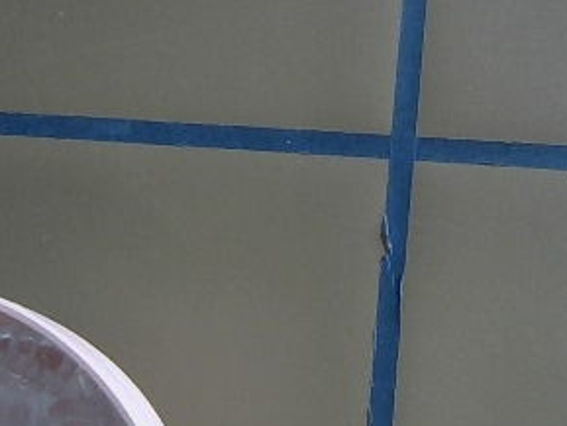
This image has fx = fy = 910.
Question: What is the depth value of the spot at pixel [83, 134]? Answer in millimetres.
Answer: 399

Question: Judge whether the spot at pixel [548, 211] lies more than 600 millimeters away from the camera.
Answer: no

Question: What distance is the spot at pixel [516, 112] from the camera at? Answer in millimetres.
Answer: 362

Question: Let me know the depth of the spot at pixel [526, 144]. Answer in millimetres.
Answer: 360

Question: What's the spatial distance between the spot at pixel [548, 211] and the spot at pixel [526, 144]? Answer in millimetres.
Answer: 28

Question: In this picture, how far from the camera is the spot at pixel [291, 130]? Answer in millimetres.
Answer: 380

